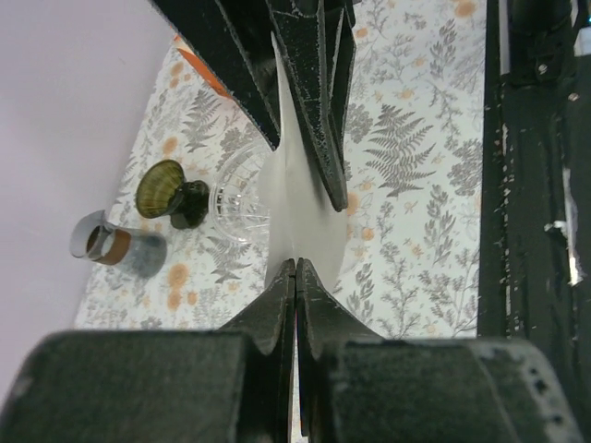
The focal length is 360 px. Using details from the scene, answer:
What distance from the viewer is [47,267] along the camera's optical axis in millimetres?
663

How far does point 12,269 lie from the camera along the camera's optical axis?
615mm

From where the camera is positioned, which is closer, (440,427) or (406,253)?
(440,427)

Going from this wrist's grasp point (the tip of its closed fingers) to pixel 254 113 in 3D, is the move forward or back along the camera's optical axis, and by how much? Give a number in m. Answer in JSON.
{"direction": "back", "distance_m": 0.018}

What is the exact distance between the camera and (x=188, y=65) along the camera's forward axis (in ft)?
2.698

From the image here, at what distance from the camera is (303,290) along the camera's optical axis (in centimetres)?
10.9

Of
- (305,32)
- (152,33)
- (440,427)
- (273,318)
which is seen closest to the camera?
(440,427)

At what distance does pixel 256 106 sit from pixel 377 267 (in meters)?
0.376

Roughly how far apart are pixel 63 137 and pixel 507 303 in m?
0.787

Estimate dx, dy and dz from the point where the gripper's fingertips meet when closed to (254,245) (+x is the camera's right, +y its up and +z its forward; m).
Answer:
(-0.072, -0.017, 0.424)

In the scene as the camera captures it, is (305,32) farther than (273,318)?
Yes

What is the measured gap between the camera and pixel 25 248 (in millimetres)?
632

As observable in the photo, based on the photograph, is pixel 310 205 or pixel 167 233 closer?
pixel 310 205

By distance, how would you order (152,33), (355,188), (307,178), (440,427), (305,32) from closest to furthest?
(440,427) → (305,32) → (307,178) → (355,188) → (152,33)

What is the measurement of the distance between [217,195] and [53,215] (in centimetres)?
32.5

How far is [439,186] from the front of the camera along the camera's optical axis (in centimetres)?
47.3

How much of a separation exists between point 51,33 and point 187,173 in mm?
360

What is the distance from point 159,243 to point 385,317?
1.379 ft

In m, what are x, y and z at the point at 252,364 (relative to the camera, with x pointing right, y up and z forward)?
(-0.005, -0.016, 0.040)

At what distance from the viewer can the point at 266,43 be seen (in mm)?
133

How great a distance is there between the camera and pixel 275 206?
147 mm

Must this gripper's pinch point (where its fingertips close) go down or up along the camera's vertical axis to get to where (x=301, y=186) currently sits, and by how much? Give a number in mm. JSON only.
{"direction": "up", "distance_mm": 34}

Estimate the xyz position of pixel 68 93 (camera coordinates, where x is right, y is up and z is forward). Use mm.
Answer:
(-453, 251, 698)

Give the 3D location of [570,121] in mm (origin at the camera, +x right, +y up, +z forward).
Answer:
(319, 120, 425)

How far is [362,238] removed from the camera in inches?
19.54

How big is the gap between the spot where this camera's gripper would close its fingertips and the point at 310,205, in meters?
0.028

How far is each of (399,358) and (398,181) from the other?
490 millimetres
